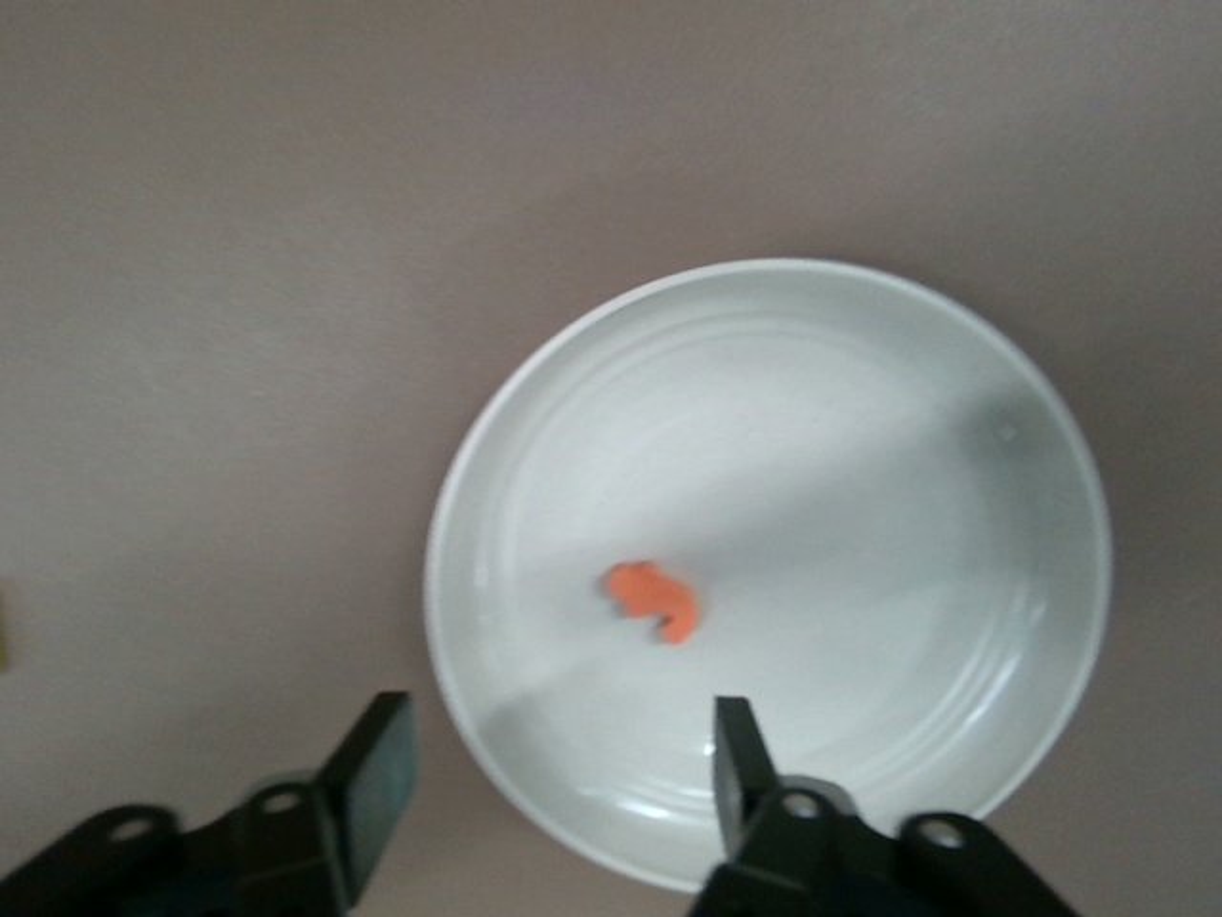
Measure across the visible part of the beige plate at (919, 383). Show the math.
Physical size: about 19.7 cm
Edge pixels: (431, 649), (1098, 476)
Apparent size = sqrt((1098 - 431)^2 + (649 - 476)^2) = 689 px
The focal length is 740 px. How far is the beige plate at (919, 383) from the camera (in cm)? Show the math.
Depth = focal length * physical size / apparent size = 740 * 19.7 / 689 = 21.2 cm
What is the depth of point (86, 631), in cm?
24.9
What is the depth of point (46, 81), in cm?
21.4
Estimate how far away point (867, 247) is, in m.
0.219
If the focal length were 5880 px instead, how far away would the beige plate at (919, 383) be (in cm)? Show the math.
Depth = focal length * physical size / apparent size = 5880 * 19.7 / 689 = 168.1 cm
